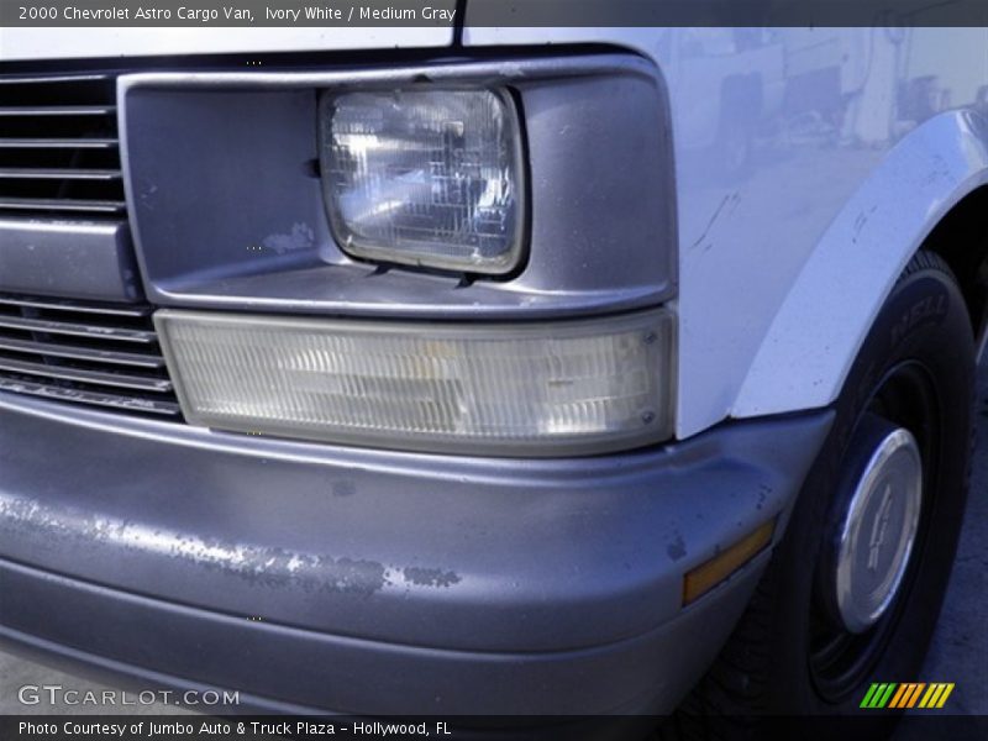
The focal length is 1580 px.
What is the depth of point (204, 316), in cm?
120.3
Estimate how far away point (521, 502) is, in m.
1.133
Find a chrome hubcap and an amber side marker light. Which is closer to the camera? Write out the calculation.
Chrome hubcap: at (879, 531), depth ≈ 143.7 cm
Amber side marker light: at (726, 562), depth ≈ 116.1 cm
Comparison: 116.1 < 143.7
Answer: amber side marker light
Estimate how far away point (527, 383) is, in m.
1.142
